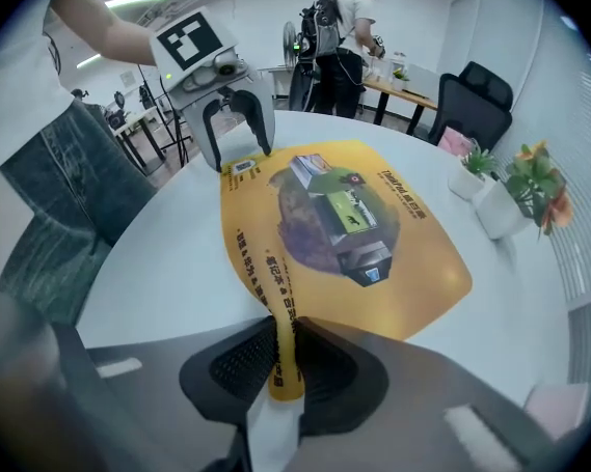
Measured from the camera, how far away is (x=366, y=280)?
12.3cm

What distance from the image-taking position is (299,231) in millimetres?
150

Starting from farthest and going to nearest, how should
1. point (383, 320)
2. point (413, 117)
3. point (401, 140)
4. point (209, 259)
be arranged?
point (413, 117)
point (401, 140)
point (209, 259)
point (383, 320)

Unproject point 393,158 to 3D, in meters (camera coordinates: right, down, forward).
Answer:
(0.162, -0.130, 0.223)

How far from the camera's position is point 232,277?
12.7cm

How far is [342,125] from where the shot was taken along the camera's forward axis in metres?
0.292

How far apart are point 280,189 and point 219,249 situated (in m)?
0.098

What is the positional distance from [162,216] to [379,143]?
37.3 cm

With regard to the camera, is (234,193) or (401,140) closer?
(234,193)

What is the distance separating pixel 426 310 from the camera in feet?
0.342

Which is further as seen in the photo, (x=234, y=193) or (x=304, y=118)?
(x=304, y=118)

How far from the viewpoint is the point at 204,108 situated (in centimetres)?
14.2

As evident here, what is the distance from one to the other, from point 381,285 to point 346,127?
32.0 centimetres

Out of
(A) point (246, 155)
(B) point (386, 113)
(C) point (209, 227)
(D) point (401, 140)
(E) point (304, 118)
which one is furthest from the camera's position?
(B) point (386, 113)

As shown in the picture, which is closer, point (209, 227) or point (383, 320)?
point (383, 320)

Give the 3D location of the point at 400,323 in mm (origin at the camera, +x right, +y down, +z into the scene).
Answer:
(84, 69, 102)

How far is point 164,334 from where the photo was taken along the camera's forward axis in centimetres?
9.8

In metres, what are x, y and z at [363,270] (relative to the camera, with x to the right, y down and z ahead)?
(0.058, 0.029, 0.127)

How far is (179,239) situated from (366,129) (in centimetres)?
39.0

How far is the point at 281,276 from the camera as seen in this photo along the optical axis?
12.7 centimetres

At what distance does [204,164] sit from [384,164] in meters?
0.290

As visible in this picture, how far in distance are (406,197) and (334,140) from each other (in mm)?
157

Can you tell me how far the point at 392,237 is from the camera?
0.144 m
